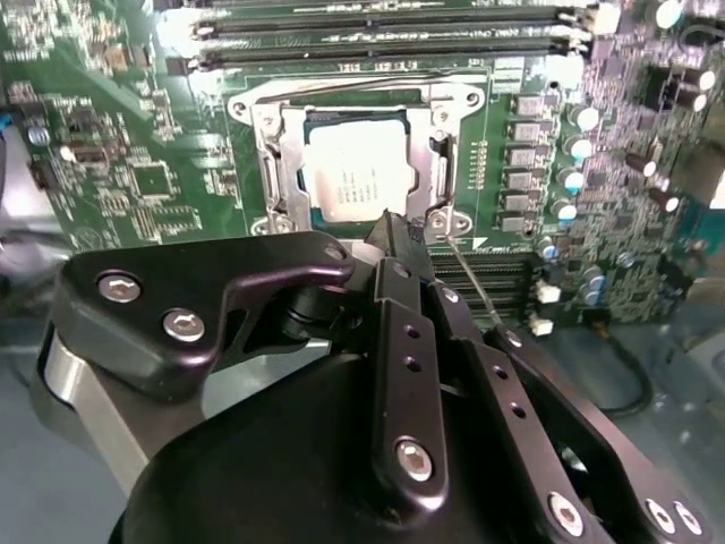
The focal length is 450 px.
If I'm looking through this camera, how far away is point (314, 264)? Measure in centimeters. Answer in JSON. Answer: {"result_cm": 10.3}
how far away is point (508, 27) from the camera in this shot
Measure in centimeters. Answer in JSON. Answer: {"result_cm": 16.4}
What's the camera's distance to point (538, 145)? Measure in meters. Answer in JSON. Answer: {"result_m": 0.188}
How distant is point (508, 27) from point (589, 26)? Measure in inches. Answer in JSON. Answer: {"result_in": 1.1}
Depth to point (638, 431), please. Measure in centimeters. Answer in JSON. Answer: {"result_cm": 18.5}
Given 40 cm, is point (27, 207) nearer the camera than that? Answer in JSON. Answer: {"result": true}
